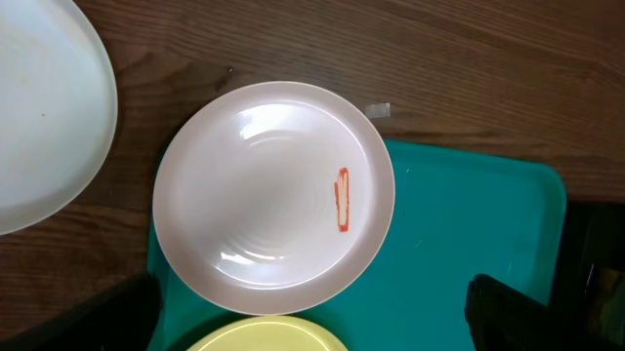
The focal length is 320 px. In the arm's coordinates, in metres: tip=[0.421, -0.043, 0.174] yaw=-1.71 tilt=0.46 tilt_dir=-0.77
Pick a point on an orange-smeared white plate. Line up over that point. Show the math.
Orange-smeared white plate: pixel (273, 185)
Spot straight below the gripper: (253, 199)
Error right in the image ≈ 0.016 m
Error up in the image ≈ 0.010 m
Image right, in the arm's axes = (cos(yaw), sin(yaw)) = (cos(-1.71), sin(-1.71)) = (-0.139, -0.990)
Image up, in the arm's axes = (-sin(yaw), cos(yaw)) = (0.990, -0.139)
Move = error right · image right + error up · image up = 0.016 · (-0.139, -0.990) + 0.010 · (0.990, -0.139) = (0.008, -0.017) m
Target = tip + move = (0.421, -0.043) + (0.008, -0.017) = (0.429, -0.060) m
Distance to move = √(0.008² + (-0.017)²) = 0.019 m
Lined up already (within 0.02 m)? 0.019 < 0.02, so yes
